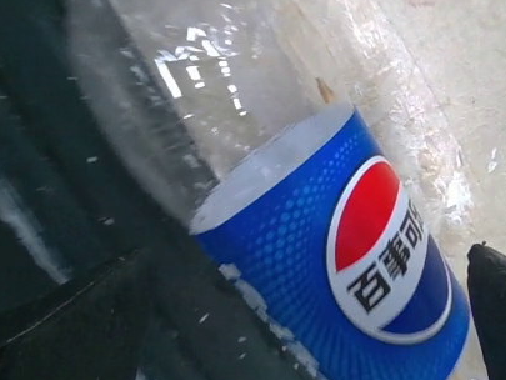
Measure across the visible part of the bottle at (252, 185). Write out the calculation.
Physical size ≈ 5.6 cm
Edges: (193, 235), (349, 104)
Size in pixels = √((349 - 193)² + (235 - 104)²) = 204 px
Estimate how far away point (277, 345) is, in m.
0.206
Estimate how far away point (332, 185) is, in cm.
13.9
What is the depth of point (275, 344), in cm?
20.6
